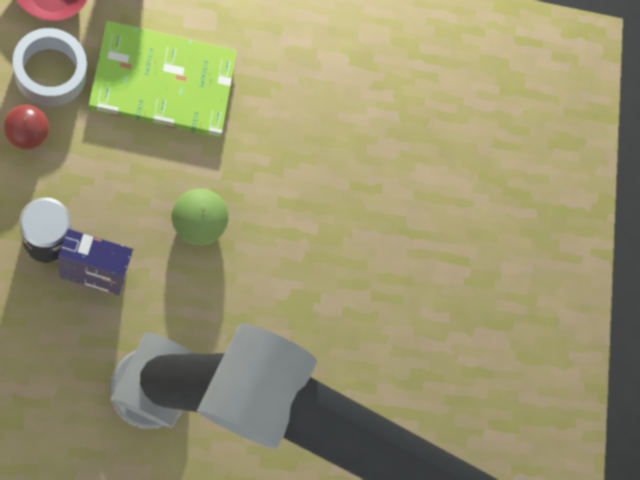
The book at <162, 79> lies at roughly 158 cm from the camera.
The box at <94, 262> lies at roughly 136 cm from the camera.
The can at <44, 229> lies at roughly 140 cm from the camera.
